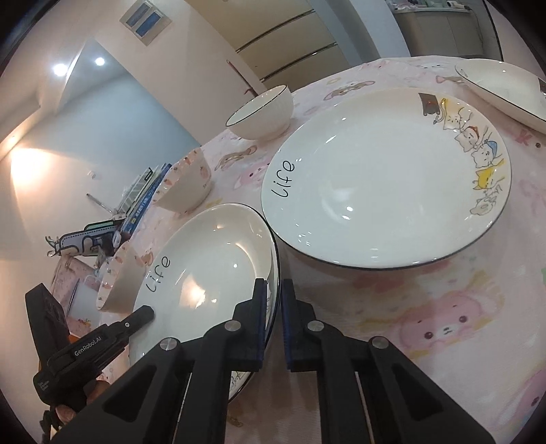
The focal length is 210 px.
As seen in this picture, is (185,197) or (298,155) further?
(185,197)

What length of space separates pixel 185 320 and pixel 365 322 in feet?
0.54

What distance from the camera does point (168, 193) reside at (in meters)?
0.27

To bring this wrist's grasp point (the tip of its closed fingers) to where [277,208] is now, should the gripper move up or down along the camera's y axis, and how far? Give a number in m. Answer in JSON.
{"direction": "up", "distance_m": 0.053}

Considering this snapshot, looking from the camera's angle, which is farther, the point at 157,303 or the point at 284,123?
the point at 284,123

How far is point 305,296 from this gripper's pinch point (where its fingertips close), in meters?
0.02

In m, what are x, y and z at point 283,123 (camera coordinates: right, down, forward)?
(0.015, -0.159, 0.283)

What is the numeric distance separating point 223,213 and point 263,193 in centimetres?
5.2

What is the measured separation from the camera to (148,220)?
1.544 feet

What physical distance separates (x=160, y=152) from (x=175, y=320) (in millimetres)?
3363

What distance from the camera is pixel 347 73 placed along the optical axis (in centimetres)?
33.7

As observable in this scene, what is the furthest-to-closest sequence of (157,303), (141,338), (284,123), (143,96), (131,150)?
(143,96) → (131,150) → (284,123) → (157,303) → (141,338)

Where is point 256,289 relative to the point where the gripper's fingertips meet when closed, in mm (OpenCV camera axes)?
(-10, -5, -22)

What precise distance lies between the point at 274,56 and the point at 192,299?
1.26 metres

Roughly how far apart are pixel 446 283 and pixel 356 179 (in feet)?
0.35

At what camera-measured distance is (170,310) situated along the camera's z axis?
202 mm

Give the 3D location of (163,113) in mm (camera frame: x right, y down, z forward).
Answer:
(-1927, -2071, 2917)

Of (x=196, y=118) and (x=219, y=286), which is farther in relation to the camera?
(x=196, y=118)

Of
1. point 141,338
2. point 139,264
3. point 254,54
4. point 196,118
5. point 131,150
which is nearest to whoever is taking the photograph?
point 141,338

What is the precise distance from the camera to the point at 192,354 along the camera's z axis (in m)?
0.07

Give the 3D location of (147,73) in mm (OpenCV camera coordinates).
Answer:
(-1114, -1399, 1214)

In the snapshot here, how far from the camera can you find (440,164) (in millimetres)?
114

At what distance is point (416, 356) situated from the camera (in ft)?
0.24

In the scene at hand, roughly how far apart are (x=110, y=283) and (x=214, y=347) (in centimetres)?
34.7

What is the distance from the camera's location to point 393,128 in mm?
161

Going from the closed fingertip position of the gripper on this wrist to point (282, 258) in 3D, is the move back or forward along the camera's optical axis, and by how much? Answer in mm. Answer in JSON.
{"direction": "forward", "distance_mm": 33}

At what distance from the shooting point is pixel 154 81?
129.4 cm
